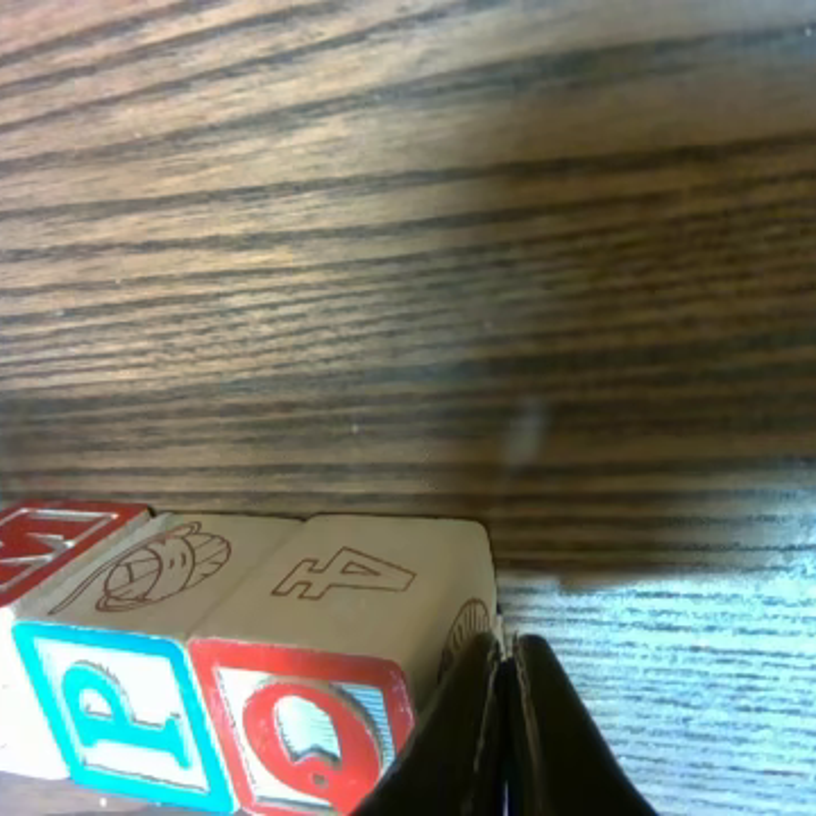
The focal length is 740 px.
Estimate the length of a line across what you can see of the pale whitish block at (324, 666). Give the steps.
Actual size ≈ 4.4 cm
Edges: (228, 763), (470, 521)
Size in pixels = sqrt((470 - 228)^2 + (763 - 521)^2) = 342 px
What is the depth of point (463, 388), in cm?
10.0
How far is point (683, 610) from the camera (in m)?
0.102
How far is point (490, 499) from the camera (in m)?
0.105
